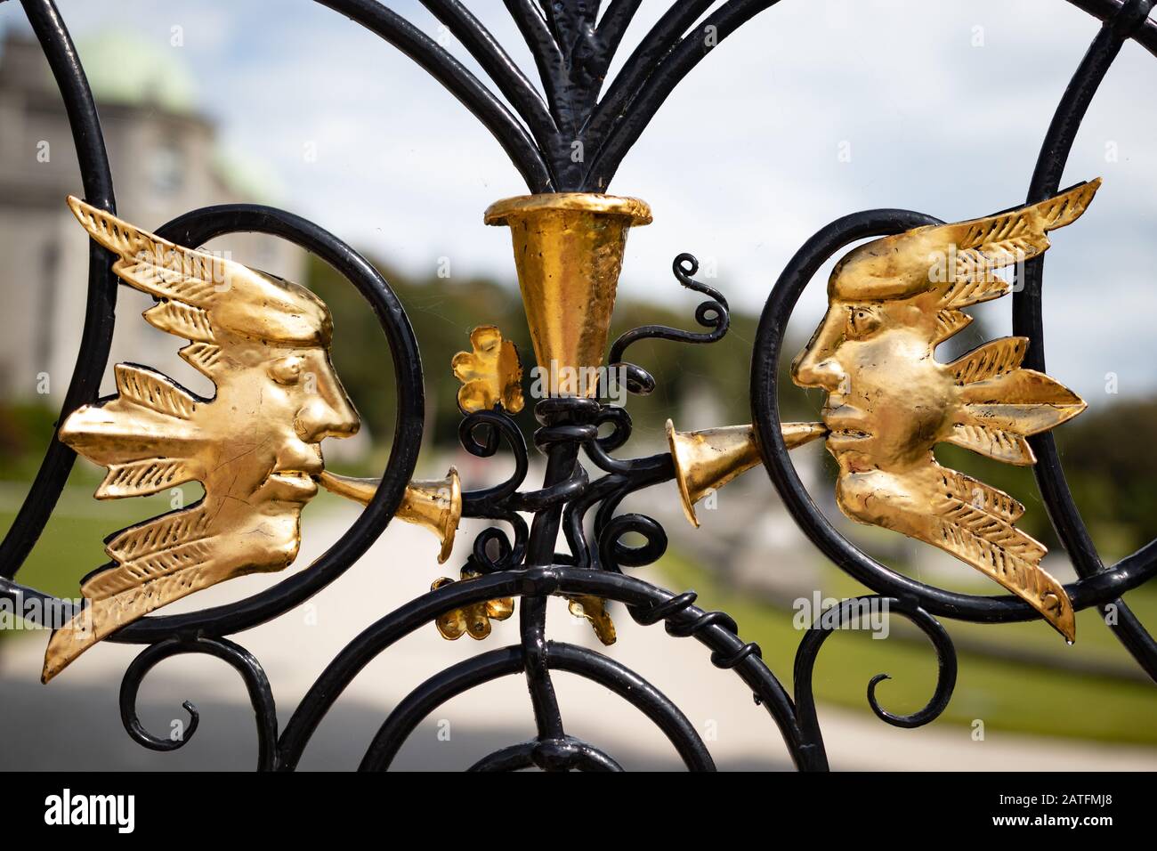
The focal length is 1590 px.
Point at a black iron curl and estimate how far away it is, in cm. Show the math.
Position in the image: (880, 712)
Endpoints: (794, 674), (955, 653)
Size in the image = √((955 − 794)² + (674 − 653)²) = 162 px
True size ≈ 10.7 cm
Distance from the camera = focal length × true size ÷ size in the image = 1590 × 10.7 ÷ 162 = 105.0 cm
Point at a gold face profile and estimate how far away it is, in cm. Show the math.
Position in the image: (206, 433)
Endpoints: (46, 680), (244, 266)
Size in the image = √((244 − 46)² + (680 − 266)²) = 459 px
True size ≈ 29.4 cm
Distance from the camera = focal length × true size ÷ size in the image = 1590 × 29.4 ÷ 459 = 101.8 cm
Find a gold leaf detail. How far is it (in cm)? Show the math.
Position in the image: (489, 373)
Endpoints: (484, 326), (492, 407)
Size in the image = √((492 − 484)² + (407 − 326)²) = 81 px
True size ≈ 5.4 cm
Distance from the camera = focal length × true size ÷ size in the image = 1590 × 5.4 ÷ 81 = 106.0 cm
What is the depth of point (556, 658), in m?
1.043
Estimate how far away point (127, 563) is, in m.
1.011
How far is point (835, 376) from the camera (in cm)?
104.9
